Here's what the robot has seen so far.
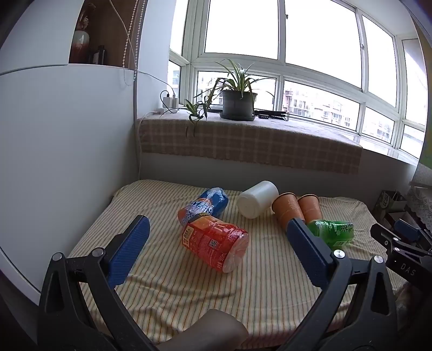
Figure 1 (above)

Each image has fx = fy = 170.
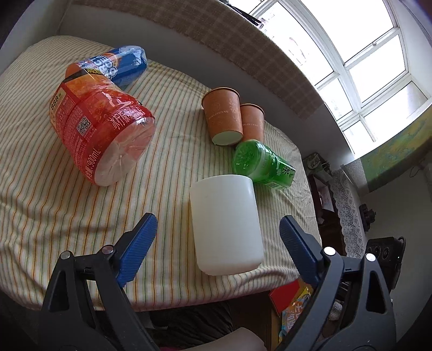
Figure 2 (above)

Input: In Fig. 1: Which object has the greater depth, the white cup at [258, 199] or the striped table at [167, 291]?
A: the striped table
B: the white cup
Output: B
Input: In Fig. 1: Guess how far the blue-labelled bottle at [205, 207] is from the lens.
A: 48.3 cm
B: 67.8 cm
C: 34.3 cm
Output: C
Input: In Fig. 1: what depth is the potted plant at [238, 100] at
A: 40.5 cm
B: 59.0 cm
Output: B
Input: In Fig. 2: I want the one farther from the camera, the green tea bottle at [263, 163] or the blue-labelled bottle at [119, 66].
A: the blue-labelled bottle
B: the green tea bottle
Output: B
